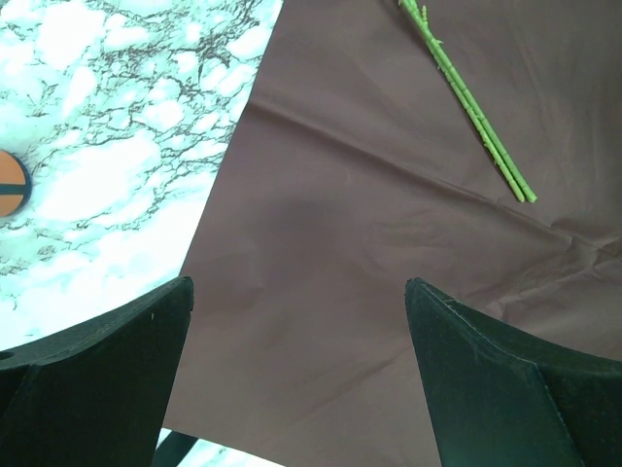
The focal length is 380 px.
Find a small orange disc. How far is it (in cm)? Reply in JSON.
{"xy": [16, 185], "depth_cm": 29.0}
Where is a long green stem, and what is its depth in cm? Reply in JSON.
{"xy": [491, 140], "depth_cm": 33.3}
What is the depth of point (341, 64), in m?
0.319
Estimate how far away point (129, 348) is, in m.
0.099
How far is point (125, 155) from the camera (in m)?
0.313
